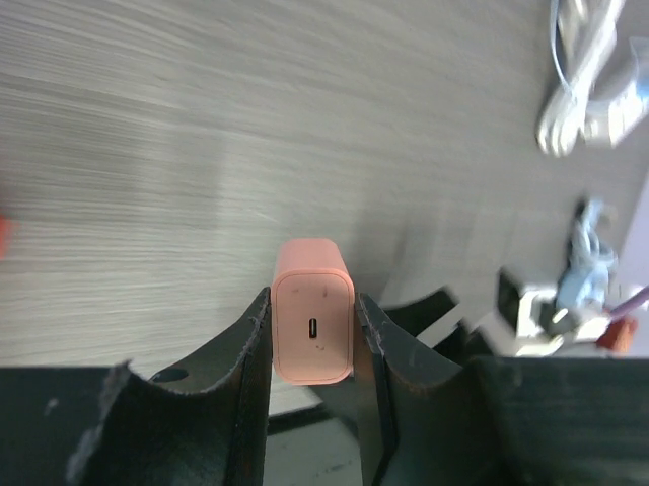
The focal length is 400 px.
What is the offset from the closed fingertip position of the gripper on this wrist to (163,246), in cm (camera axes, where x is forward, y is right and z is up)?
(10.4, -10.0, 1.7)

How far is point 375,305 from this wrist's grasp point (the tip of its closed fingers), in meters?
0.036

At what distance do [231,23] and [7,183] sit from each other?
0.499 ft

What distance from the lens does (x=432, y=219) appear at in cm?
38.9

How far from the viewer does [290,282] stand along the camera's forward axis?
130 mm

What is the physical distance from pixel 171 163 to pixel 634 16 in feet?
1.941

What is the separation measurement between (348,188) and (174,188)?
0.135m

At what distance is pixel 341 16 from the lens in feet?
0.911

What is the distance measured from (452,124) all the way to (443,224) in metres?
0.097

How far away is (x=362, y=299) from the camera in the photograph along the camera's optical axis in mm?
129

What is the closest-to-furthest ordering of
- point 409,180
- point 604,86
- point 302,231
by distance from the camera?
1. point 302,231
2. point 409,180
3. point 604,86

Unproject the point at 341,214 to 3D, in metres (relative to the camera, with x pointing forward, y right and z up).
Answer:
(0.325, 0.013, 0.025)

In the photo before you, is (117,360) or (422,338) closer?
(117,360)

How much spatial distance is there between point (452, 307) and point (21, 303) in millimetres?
300

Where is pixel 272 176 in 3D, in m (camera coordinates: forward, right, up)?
(0.282, -0.038, 0.048)

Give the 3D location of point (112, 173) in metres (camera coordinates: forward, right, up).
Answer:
(0.225, -0.122, 0.041)

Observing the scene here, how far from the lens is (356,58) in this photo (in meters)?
0.293

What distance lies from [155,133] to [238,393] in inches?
8.19

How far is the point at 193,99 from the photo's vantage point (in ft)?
0.784

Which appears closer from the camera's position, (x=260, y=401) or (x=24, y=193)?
(x=260, y=401)

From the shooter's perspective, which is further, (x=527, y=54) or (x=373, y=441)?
(x=527, y=54)

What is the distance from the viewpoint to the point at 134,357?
26.2 cm

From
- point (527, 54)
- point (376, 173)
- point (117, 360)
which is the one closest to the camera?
point (117, 360)

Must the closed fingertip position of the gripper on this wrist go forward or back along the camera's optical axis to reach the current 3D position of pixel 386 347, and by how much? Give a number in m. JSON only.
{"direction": "back", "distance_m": 0.061}

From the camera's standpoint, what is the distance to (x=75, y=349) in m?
0.240

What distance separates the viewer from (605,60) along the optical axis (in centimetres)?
48.6

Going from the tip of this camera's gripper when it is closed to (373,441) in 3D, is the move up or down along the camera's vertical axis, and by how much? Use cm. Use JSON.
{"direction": "down", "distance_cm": 2.1}
